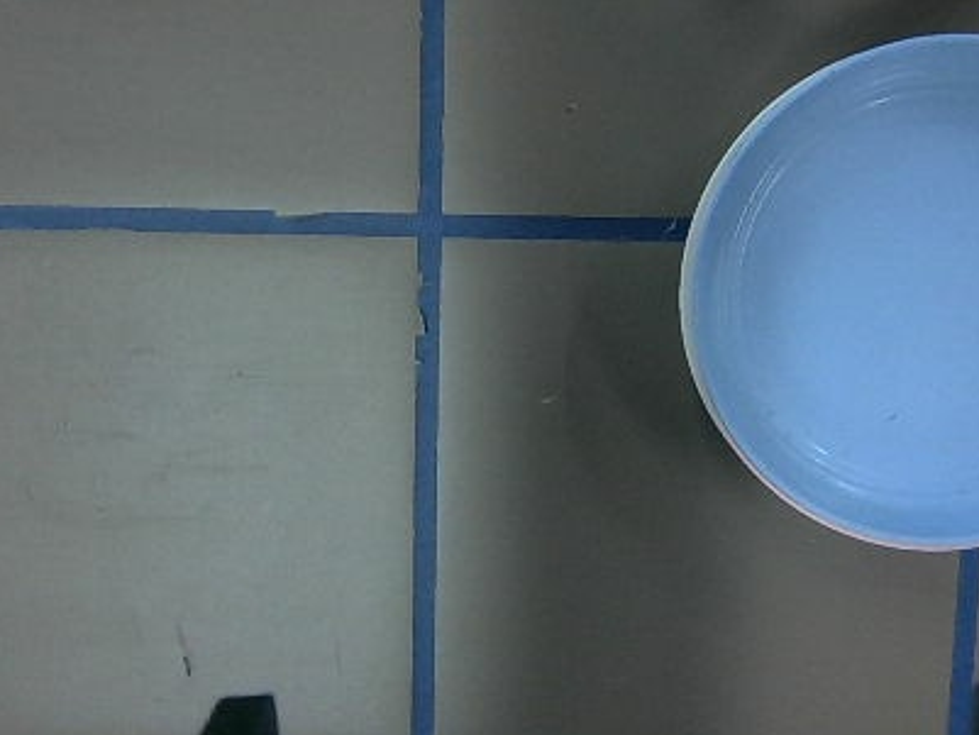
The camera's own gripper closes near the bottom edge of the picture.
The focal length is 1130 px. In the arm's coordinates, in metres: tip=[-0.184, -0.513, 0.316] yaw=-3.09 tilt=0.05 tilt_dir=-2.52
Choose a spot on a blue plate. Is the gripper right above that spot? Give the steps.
Blue plate: pixel (948, 269)
Spot straight below the gripper: (534, 378)
Error right in the image ≈ 0.175 m
Error up in the image ≈ 0.043 m
Image right, in the arm's axes = (cos(yaw), sin(yaw)) = (cos(-3.09), sin(-3.09)) = (-0.999, -0.052)
Image up, in the arm's axes = (-sin(yaw), cos(yaw)) = (0.052, -0.999)
Move = error right × image right + error up × image up = 0.175 × (-0.999, -0.052) + 0.043 × (0.052, -0.999) = (-0.173, -0.052) m
Goal = tip + move = (-0.184, -0.513) + (-0.173, -0.052) = (-0.357, -0.565) m
Distance to move = √((-0.173)² + (-0.052)²) = 0.181 m
Lined up (within 0.02 m)? 0.181 ≥ 0.02, so no
